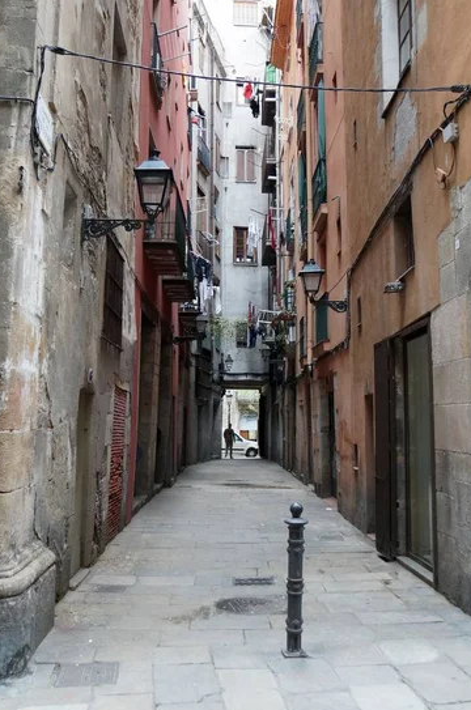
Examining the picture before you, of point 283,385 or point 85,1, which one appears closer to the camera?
point 85,1

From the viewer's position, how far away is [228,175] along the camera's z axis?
36405 millimetres

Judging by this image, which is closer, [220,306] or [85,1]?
[85,1]

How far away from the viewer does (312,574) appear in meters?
7.33

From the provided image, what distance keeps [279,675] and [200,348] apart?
2398cm

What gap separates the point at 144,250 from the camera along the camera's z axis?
12.3 m

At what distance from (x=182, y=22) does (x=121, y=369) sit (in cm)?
1444

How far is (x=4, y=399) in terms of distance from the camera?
4502 millimetres

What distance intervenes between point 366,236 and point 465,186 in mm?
4366

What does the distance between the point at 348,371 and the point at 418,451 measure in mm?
4181

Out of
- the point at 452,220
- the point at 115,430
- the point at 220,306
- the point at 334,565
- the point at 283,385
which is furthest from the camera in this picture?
the point at 220,306

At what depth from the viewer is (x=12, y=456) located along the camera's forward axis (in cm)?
450

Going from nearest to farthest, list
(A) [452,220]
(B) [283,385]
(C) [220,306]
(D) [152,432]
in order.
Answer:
1. (A) [452,220]
2. (D) [152,432]
3. (B) [283,385]
4. (C) [220,306]

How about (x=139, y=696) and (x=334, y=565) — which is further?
(x=334, y=565)

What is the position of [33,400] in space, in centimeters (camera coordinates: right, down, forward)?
(-154, 35, 494)

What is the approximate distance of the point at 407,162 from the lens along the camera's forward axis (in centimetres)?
742

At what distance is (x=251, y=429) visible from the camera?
67257mm

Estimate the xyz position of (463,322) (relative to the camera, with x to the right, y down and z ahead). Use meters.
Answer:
(1.97, -0.28, 5.57)

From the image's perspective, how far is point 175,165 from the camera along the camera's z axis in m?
18.5

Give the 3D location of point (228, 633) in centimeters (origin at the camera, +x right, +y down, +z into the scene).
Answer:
(-6, 228, 529)

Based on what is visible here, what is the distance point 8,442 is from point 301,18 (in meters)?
18.8

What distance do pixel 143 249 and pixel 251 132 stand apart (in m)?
27.8

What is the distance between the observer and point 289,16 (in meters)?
24.4
